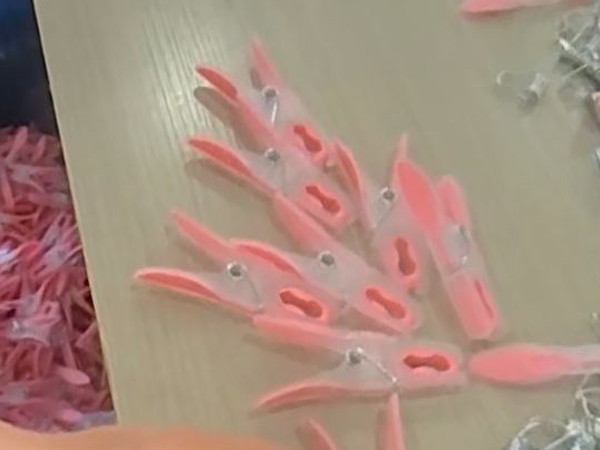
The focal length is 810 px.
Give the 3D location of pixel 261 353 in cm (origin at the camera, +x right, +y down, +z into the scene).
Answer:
(-1.5, 5.0, 31.6)

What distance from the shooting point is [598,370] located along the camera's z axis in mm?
321

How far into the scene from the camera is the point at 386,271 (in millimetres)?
335

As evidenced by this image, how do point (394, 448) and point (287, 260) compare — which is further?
point (287, 260)

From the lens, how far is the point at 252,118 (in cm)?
37.0

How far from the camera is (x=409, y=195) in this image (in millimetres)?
349

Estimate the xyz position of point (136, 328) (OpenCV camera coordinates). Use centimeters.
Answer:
(-6.5, 4.1, 31.4)

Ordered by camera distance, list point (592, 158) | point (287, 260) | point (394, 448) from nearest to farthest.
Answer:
point (394, 448)
point (287, 260)
point (592, 158)

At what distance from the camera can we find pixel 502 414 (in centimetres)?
31.6

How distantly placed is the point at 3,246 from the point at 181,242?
0.554 meters

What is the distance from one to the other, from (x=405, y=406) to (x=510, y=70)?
0.636ft

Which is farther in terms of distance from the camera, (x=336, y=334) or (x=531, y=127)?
(x=531, y=127)

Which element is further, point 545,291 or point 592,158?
point 592,158

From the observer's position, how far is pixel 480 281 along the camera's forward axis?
0.332 meters

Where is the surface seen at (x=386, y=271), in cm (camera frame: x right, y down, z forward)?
(3.4, 1.9, 33.5)

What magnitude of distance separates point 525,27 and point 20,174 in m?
0.625

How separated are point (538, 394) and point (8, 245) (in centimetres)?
64.6

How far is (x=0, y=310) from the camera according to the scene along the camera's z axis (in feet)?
2.563

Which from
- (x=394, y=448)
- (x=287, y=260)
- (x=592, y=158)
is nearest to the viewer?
(x=394, y=448)

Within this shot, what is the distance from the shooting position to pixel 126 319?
315 millimetres

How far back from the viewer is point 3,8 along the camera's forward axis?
3.196ft

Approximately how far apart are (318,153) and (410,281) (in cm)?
7.2

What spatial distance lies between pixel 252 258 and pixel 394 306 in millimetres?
58
